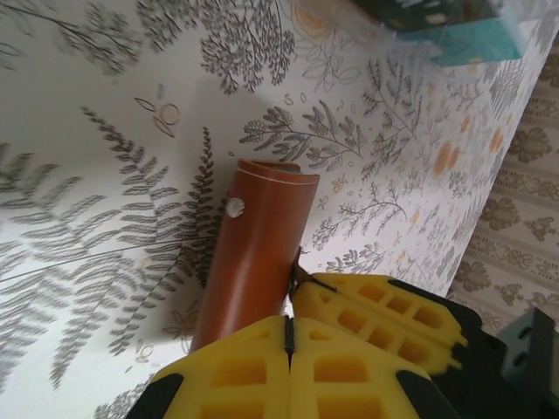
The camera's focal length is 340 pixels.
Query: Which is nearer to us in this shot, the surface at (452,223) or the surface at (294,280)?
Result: surface at (294,280)
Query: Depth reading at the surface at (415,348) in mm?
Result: 119
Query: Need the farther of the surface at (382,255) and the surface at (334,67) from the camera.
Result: surface at (382,255)
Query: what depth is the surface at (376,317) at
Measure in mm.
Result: 130
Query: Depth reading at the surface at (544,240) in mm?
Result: 618
